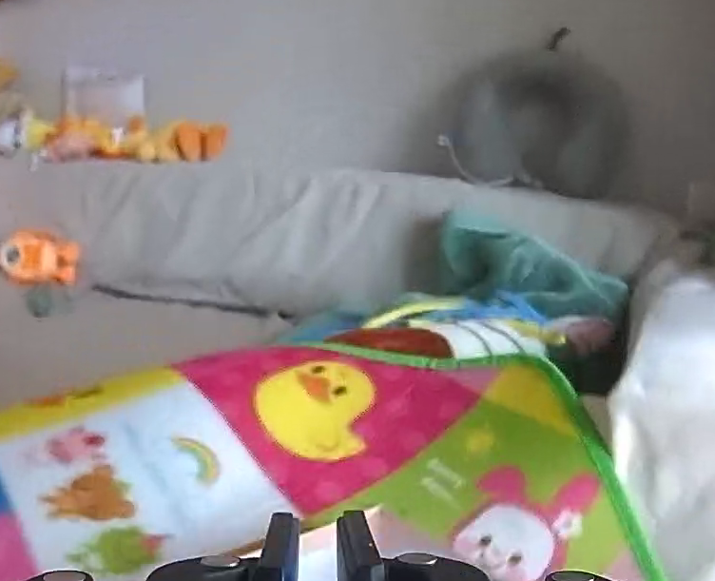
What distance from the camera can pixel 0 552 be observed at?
1.384 ft

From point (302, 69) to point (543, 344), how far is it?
0.985 metres

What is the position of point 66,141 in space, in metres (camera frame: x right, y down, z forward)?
(-0.729, -0.390, 1.672)

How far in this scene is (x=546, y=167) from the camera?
1.196 meters

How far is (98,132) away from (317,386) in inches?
50.57

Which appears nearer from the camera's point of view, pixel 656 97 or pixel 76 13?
pixel 656 97

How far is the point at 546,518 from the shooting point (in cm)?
49.6

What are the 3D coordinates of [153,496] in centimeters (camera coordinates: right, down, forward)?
(-15.5, 15.6, 51.0)

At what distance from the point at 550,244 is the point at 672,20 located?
0.524 metres

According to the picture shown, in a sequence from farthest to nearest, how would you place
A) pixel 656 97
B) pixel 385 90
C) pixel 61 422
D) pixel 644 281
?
pixel 385 90
pixel 656 97
pixel 644 281
pixel 61 422

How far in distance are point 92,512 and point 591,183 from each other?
0.970 metres

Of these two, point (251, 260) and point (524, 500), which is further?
point (251, 260)

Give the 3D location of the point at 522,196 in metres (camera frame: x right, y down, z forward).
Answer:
(0.273, -0.158, 1.155)

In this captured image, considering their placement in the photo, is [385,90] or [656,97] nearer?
[656,97]

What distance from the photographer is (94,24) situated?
5.761 feet

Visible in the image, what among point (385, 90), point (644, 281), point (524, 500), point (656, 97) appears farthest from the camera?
point (385, 90)

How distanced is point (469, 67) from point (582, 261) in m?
0.500

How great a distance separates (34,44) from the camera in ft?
6.123

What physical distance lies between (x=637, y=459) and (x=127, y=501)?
389 millimetres

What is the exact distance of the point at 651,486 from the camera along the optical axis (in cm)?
49.7

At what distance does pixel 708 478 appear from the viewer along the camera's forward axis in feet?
1.574

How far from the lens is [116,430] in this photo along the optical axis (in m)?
0.566

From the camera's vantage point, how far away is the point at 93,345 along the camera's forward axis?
1171mm
